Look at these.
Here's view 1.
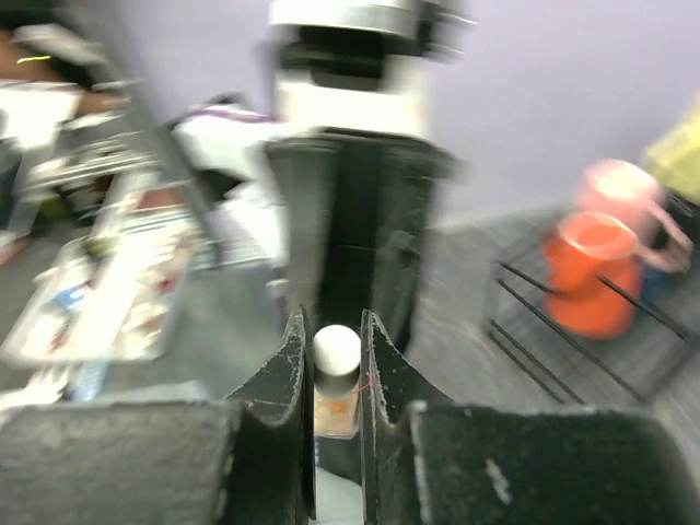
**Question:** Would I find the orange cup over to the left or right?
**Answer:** right

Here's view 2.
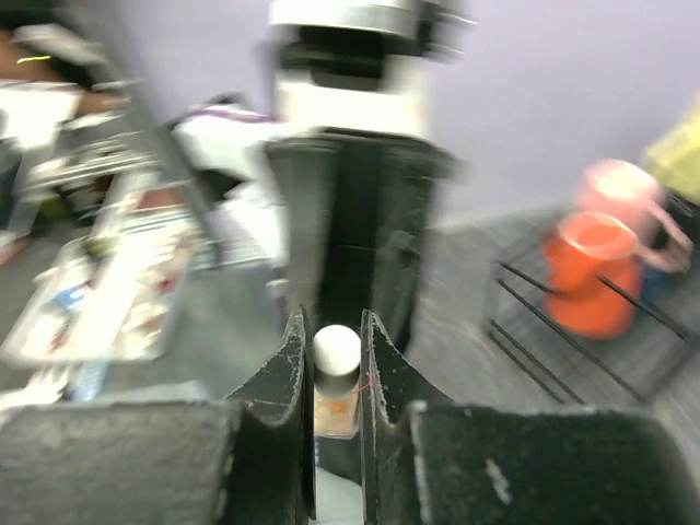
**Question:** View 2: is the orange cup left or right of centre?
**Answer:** right

